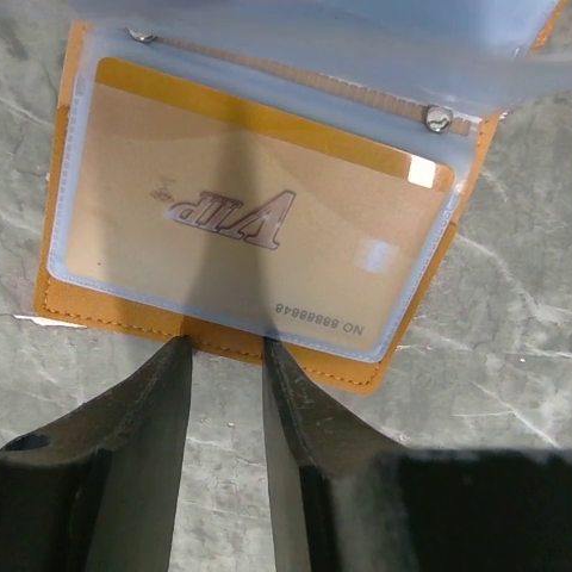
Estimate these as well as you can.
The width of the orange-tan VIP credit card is 2.2 inches.
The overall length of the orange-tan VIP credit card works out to 3.6 inches.
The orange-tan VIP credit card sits 5.0 inches from the camera.
